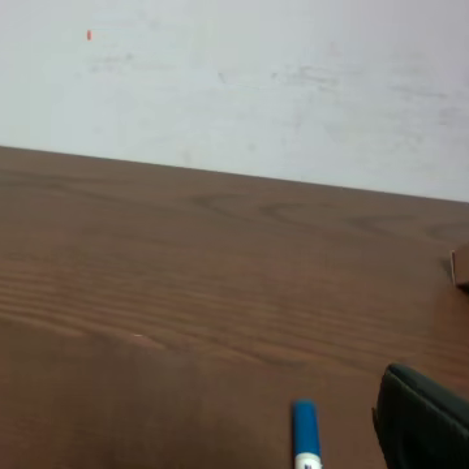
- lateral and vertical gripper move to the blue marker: Right by 3.1 inches, then down by 6.0 inches.
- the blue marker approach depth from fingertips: 4.1 inches.
